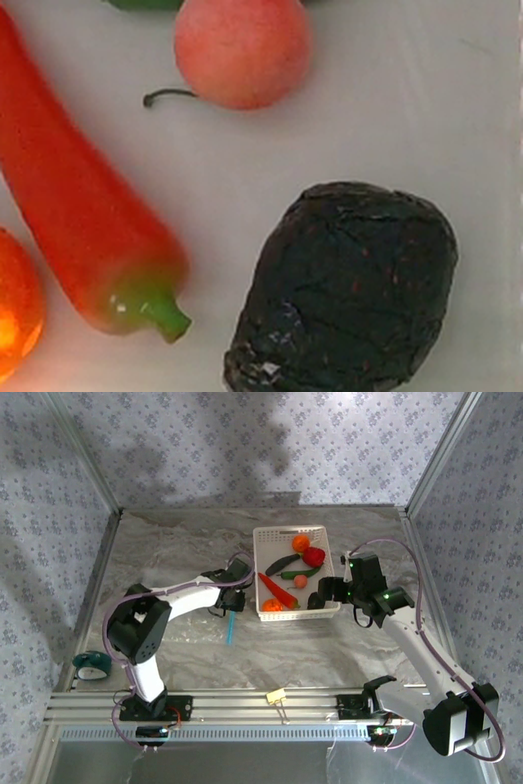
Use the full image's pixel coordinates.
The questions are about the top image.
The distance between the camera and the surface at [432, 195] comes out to 26 centimeters.
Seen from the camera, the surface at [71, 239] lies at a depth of 26 centimeters.
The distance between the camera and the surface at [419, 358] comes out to 22 centimeters.
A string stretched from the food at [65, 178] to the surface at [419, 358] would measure 13 centimeters.
